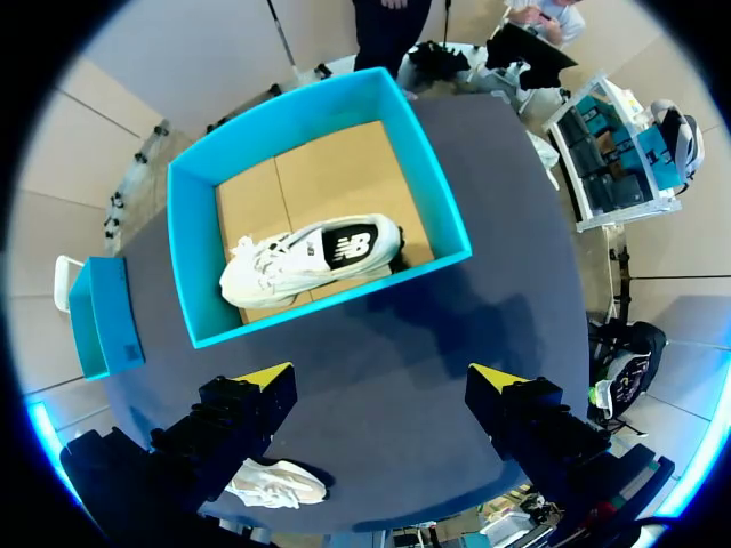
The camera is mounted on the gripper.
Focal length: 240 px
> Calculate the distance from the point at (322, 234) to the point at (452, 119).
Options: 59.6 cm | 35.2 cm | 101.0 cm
35.2 cm
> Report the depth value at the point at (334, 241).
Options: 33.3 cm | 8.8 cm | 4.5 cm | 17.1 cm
33.3 cm
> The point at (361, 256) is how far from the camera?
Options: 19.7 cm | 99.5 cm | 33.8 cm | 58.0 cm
33.8 cm
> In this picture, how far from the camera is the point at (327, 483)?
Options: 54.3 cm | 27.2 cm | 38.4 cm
38.4 cm
